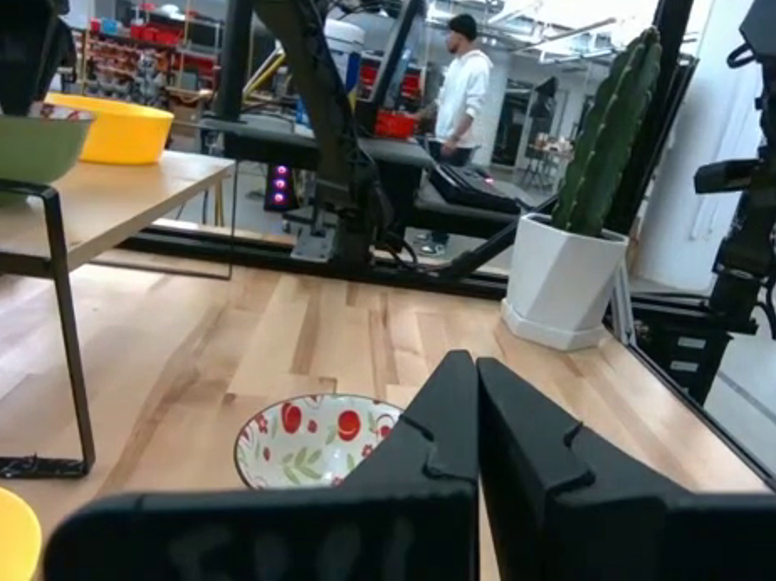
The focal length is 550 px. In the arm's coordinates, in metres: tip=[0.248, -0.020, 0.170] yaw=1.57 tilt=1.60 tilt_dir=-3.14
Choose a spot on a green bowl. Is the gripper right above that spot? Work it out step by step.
Green bowl: at (10, 136)
Spot straight below the gripper: below the picture
Error right in the picture ≈ -0.258 m
Error up in the picture ≈ 0.226 m
Picture right, in the arm's axes = (cos(yaw), sin(yaw)) = (cos(1.57), sin(1.57)) = (0.001, 1.000)
Picture up, in the arm's axes = (-sin(yaw), cos(yaw)) = (-1.000, 0.001)
Move = error right * picture right + error up * picture up = -0.258 * (0.001, 1.000) + 0.226 * (-1.000, 0.001) = (-0.226, -0.258) m
New position = tip + move = (0.248, -0.020) + (-0.226, -0.258) = (0.022, -0.278) m
Length of the move = sqrt((-0.226)^2 + (-0.258)^2) = 0.343 m
Lined up (within 0.02 m)? 0.343 >= 0.02, so no
